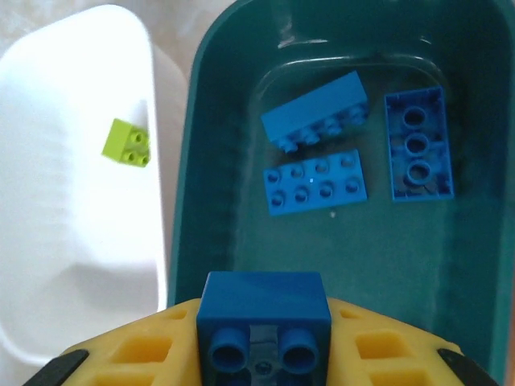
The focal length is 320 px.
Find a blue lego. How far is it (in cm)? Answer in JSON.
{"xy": [319, 112], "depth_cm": 19.3}
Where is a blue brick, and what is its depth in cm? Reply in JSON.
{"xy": [419, 153], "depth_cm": 18.2}
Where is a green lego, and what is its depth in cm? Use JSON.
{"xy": [125, 146], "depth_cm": 24.6}
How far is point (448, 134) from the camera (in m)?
0.19
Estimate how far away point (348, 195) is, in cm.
19.6
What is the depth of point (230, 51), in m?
0.20
